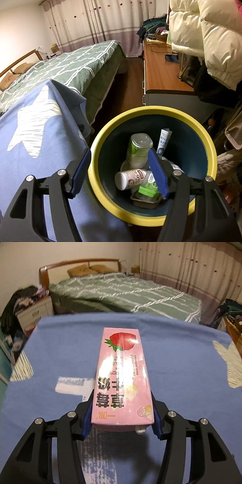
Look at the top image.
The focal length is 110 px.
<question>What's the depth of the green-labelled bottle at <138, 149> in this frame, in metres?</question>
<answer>0.250 metres.</answer>
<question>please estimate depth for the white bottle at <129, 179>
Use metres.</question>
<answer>0.230 metres.</answer>
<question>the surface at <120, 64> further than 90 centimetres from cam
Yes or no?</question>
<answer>Yes.</answer>
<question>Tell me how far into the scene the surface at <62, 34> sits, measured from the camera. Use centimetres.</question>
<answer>211.0 centimetres.</answer>
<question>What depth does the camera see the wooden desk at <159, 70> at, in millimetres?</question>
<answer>625 millimetres.</answer>
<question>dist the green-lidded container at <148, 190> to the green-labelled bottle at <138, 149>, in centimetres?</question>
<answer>9.9 centimetres.</answer>
